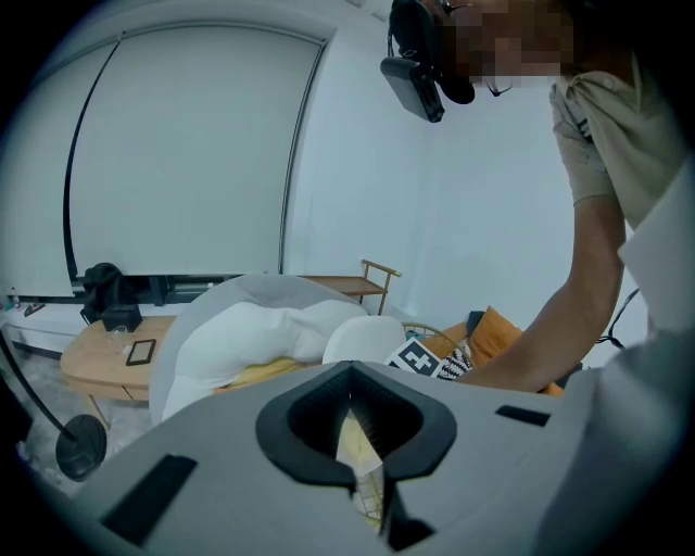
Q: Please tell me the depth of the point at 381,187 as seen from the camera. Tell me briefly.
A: Close to 108.9 centimeters.
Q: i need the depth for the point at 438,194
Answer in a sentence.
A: It's 118.9 centimeters away.
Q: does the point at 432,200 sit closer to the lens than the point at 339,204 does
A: No
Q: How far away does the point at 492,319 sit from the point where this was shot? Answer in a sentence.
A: Its depth is about 76.5 centimeters.
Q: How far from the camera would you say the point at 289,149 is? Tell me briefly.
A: Close to 87.2 centimeters.
